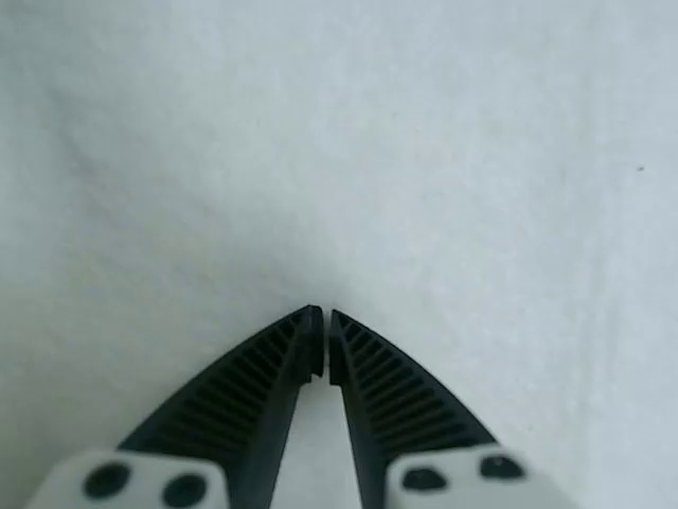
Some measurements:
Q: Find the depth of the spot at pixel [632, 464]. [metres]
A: 0.136 m
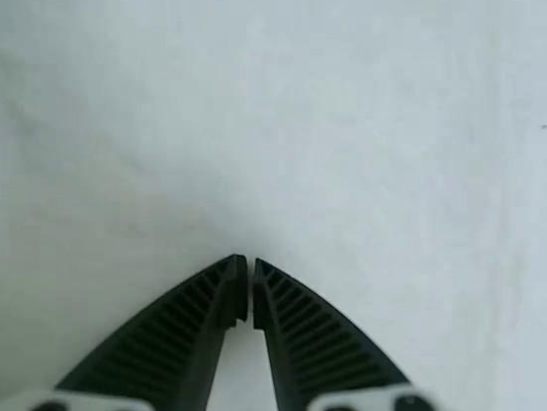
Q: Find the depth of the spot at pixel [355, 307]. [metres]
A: 0.131 m
